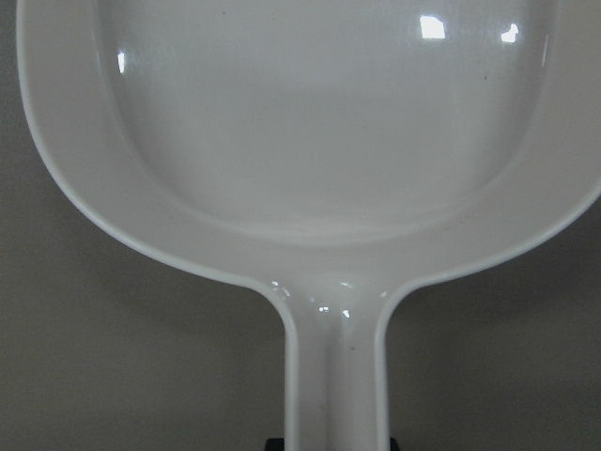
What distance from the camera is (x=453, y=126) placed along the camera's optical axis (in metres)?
0.189

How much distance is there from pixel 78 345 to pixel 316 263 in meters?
0.119

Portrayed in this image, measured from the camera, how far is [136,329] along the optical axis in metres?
0.197

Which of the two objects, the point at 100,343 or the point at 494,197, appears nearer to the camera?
the point at 494,197

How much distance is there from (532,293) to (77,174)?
19.2 centimetres

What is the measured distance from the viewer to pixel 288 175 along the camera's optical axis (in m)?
0.188

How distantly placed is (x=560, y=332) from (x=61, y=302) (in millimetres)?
225

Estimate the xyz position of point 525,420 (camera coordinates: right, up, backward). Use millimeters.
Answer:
(100, -86, -195)

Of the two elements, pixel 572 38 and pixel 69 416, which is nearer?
pixel 572 38

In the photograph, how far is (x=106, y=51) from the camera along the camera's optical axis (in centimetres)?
18.8

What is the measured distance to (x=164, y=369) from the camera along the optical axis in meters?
0.197

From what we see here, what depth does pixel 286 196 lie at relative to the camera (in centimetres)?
18.7

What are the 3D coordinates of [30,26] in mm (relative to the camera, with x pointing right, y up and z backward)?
(-102, 76, -164)

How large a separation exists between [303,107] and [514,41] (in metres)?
0.096

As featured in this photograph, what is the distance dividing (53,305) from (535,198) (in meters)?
0.205

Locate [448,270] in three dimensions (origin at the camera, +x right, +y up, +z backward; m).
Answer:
(0.046, -0.013, -0.136)

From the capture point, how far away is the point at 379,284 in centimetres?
14.5

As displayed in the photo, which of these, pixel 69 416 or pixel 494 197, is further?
pixel 69 416

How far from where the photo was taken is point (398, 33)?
0.623ft

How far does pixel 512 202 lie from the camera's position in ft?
0.531
